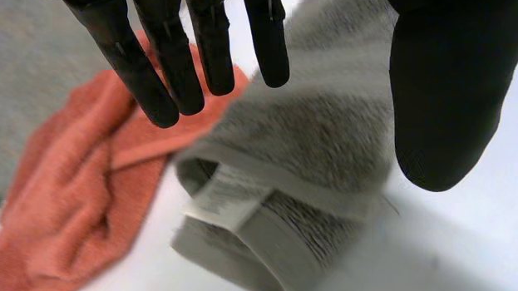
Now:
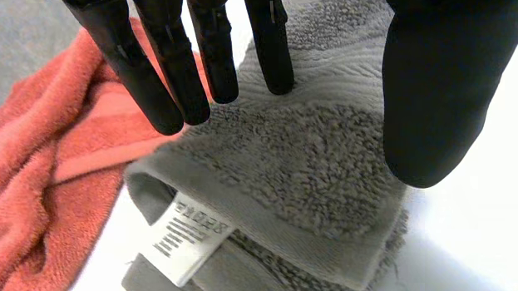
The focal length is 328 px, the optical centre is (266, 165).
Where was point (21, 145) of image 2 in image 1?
[84, 140]
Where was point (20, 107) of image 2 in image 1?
[78, 110]
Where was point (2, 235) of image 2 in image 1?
[77, 210]
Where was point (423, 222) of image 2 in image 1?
[398, 184]
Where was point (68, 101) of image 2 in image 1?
[118, 104]
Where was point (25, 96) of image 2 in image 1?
[81, 101]
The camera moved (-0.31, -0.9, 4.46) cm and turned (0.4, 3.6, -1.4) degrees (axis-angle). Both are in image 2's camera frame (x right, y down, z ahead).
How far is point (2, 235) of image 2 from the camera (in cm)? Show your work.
Same point in image 1: (77, 210)
Lens distortion: small
Corrected for the turn = (77, 210) rotated by (-0.4, -3.6, 1.4) degrees = (47, 209)
Disparity in x = 47 - 2 = 45 px
Pixels from centre = 47 - 266 = -219 px
Depth = (focal length × move right - pixels from centre × move ahead) / disparity = (328 × (-0.31) - (-219) × 4.46) / 45 = (-101.68 - (-976.74)) / 45 = 875.06 / 45 = 19.4 cm
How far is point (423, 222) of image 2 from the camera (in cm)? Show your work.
Same point in image 1: (398, 184)
Lens distortion: small
Corrected for the turn = (398, 184) rotated by (-0.4, -3.6, 1.4) degrees = (374, 189)
Disparity in x = 374 - 423 = -49 px
Pixels from centre = 374 - 266 = 108 px
Depth = (focal length × move right - pixels from centre × move ahead) / disparity = (328 × (-0.31) - 108 × 4.46) / (-49) = (-101.68 - 481.68) / (-49) = -583.36 / (-49) = 11.9 cm
